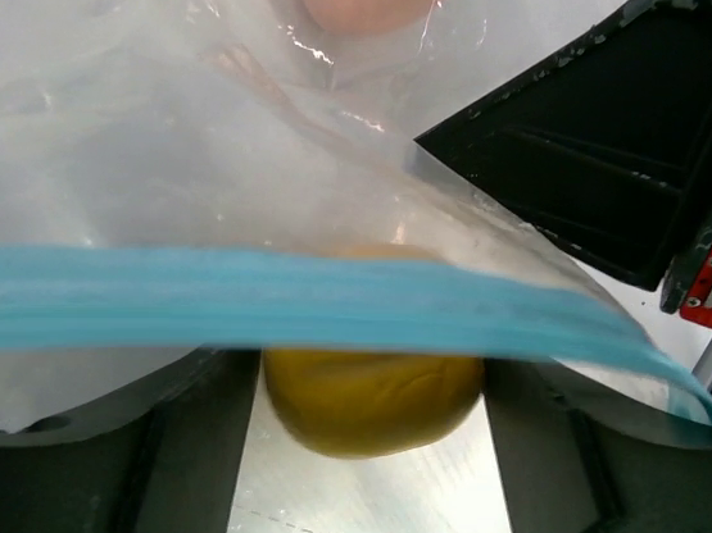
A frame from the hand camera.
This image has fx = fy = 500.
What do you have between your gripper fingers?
A rounded yellow object is between the fingers.
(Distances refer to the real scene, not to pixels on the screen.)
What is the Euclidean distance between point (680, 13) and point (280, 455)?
159 mm.
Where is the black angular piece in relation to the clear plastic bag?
It is next to the bag, at the upper right of the view.
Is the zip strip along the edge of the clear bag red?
No, it's blue.
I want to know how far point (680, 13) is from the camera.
99 mm.
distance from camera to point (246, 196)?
151 mm.
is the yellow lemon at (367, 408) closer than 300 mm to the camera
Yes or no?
Yes.
